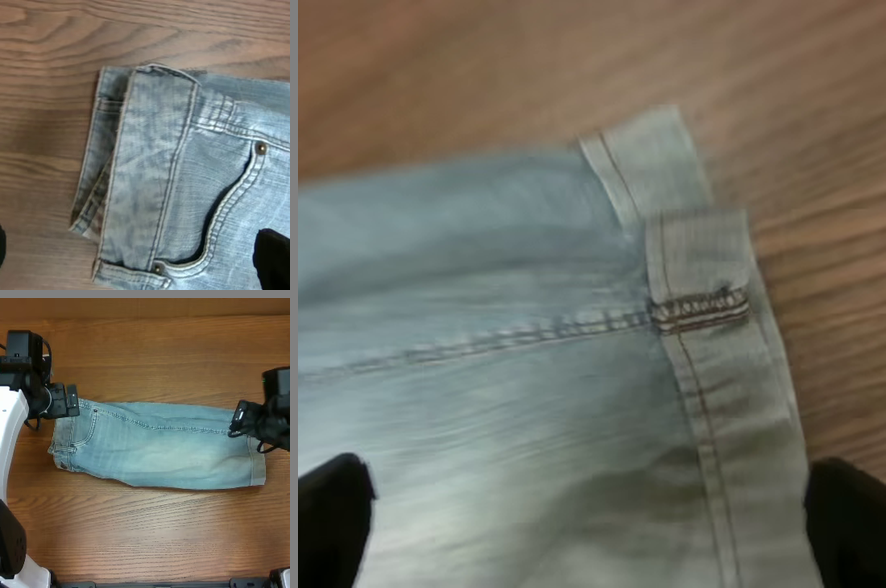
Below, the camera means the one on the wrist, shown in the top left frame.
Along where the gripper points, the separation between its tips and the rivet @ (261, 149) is 5.2 in.
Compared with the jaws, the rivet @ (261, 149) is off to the right.
